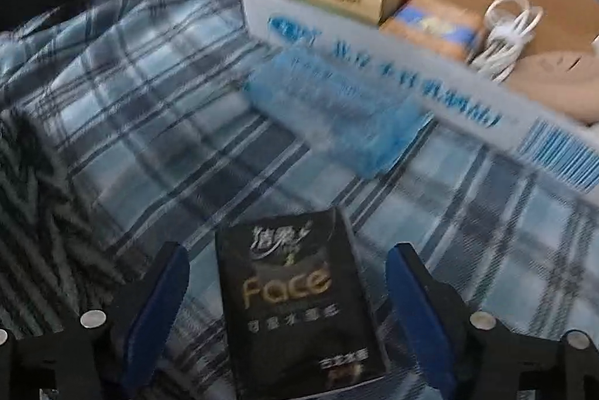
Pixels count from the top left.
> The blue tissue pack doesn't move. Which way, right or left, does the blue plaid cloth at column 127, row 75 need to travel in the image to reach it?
right
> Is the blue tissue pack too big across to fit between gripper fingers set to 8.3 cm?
no
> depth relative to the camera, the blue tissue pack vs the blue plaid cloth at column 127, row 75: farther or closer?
closer
